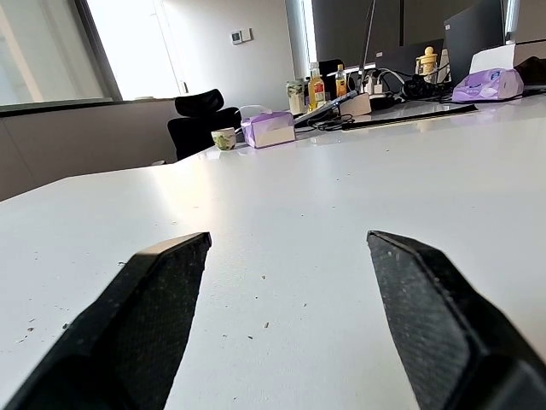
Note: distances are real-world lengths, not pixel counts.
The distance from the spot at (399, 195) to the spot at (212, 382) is 21 cm.
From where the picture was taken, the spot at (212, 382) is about 11 cm away.
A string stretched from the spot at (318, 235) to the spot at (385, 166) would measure 19 cm.
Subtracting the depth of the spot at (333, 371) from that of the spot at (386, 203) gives 12 cm.
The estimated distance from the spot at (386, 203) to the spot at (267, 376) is 18 cm.
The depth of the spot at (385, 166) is 33 cm.
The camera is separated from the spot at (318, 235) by 20 cm.
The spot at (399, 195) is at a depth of 24 cm.
